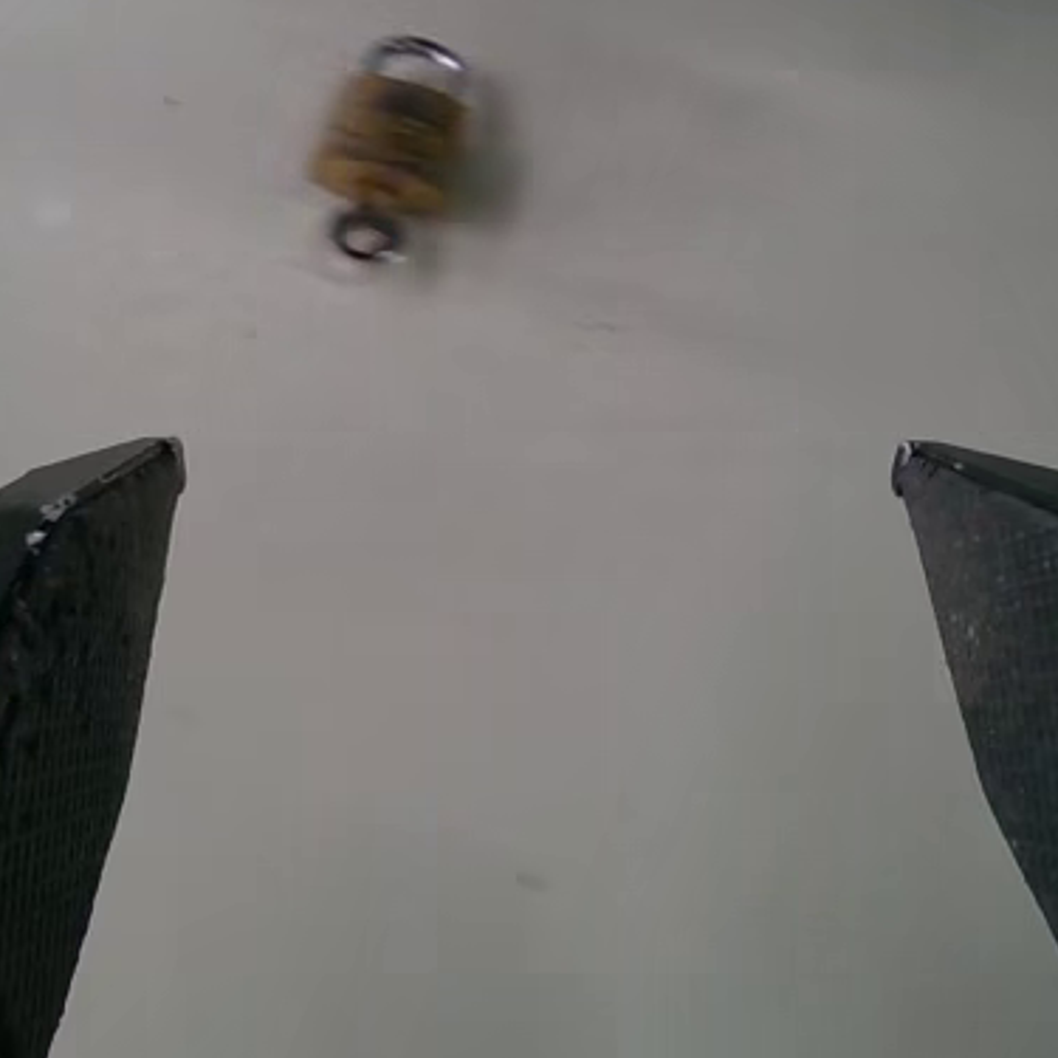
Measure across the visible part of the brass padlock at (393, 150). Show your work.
True size ≈ 2.5 cm
Edge pixels: (330, 124), (458, 177)
Size in the image = √((458 - 330)² + (177 - 124)²) = 139 px
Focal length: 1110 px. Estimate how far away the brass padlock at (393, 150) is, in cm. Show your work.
Distance from the camera = focal length × true size / size in the image = 1110 × 2.5 / 139 = 20.0 cm
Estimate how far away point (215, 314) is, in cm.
17.9
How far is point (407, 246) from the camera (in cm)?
19.3
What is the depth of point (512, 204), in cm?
19.9
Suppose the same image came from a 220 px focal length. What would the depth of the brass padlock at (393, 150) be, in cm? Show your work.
Distance from the camera = focal length × true size / size in the image = 220 × 2.5 / 139 = 4.0 cm
